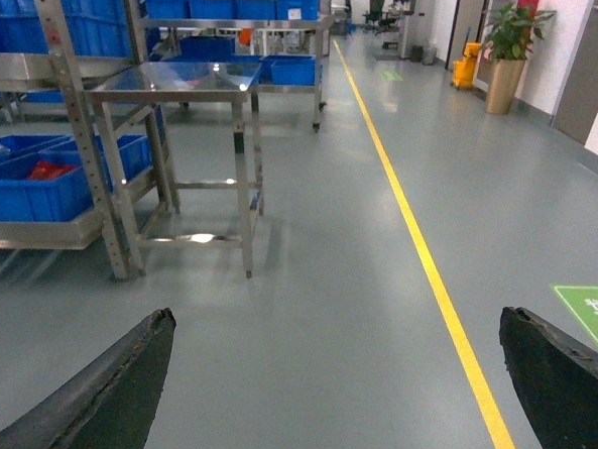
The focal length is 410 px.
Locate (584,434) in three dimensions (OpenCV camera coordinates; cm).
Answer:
(5.4, 4.0, 7.5)

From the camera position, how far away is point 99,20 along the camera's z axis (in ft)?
5.404

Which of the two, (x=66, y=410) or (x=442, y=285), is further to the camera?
(x=442, y=285)

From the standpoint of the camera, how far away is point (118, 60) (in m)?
1.746

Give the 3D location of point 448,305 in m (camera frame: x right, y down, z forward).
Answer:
(0.591, 0.322, 1.604)

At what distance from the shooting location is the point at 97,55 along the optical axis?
1649mm

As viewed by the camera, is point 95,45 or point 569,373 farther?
point 95,45

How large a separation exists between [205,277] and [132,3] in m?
1.218

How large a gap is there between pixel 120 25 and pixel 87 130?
2.378 ft

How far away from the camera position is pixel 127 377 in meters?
0.076

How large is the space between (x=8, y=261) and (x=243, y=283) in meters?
1.106

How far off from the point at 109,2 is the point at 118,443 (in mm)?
2080

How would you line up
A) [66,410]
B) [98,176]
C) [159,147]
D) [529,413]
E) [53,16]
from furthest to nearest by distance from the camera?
1. [159,147]
2. [98,176]
3. [53,16]
4. [529,413]
5. [66,410]

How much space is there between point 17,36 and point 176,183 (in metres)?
0.889

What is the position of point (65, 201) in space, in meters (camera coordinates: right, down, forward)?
(-0.831, -0.082, 1.437)

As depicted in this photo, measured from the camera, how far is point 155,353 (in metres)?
0.087

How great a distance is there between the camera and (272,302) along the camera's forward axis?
161.2 centimetres

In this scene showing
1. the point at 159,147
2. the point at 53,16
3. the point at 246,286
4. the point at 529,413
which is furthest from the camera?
the point at 159,147

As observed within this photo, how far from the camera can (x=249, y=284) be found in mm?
1712

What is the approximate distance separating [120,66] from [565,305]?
2.060 metres

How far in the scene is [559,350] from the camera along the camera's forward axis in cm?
8.3

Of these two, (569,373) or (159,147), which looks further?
(159,147)

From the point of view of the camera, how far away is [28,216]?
1.423 m
